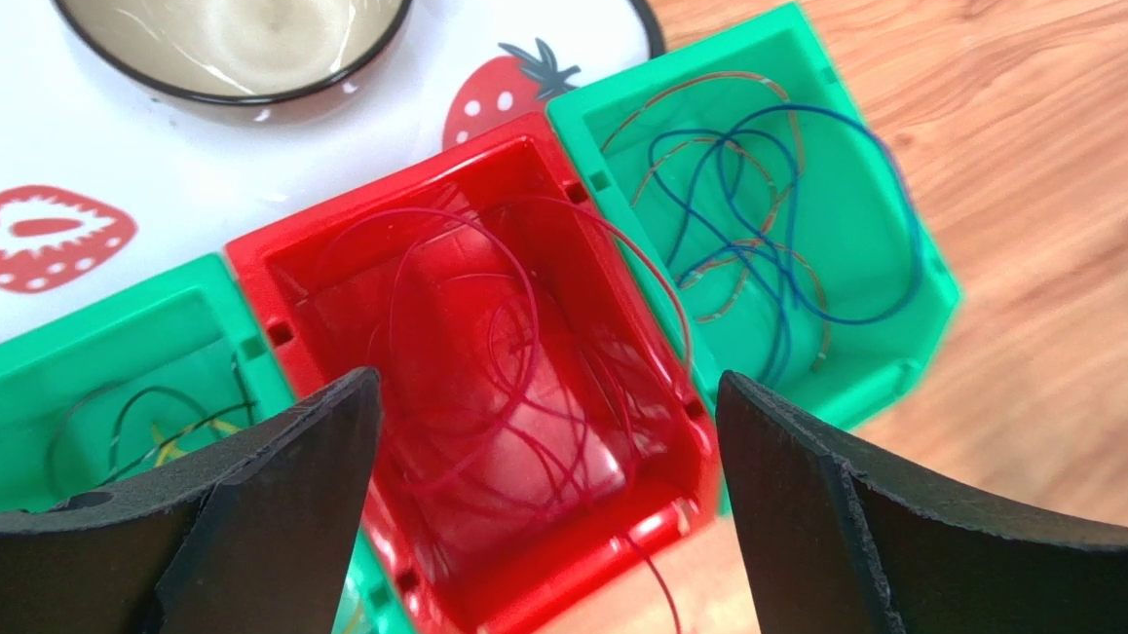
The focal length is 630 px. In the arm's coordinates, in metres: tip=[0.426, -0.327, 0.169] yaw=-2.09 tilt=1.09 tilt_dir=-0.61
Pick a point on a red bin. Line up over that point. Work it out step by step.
Red bin: pixel (373, 192)
Where the gripper would land: (494, 417)
Offset right in the picture: about -0.051 m
Offset up in the picture: about 0.072 m
Picture right, in the arm's axes = (cos(yaw), sin(yaw)) = (cos(-2.09), sin(-2.09)) = (-0.496, -0.868)
Picture up, in the arm's axes = (-sin(yaw), cos(yaw)) = (0.868, -0.496)
Move = offset right * picture right + offset up * picture up = -0.051 * (-0.496, -0.868) + 0.072 * (0.868, -0.496) = (0.088, 0.009) m
New position = tip + move = (0.426, -0.327) + (0.088, 0.009) = (0.514, -0.318) m
Length of the move = sqrt(0.088^2 + 0.009^2) = 0.088 m
Lined up already (within 0.02 m)? 0.088 >= 0.02, so no
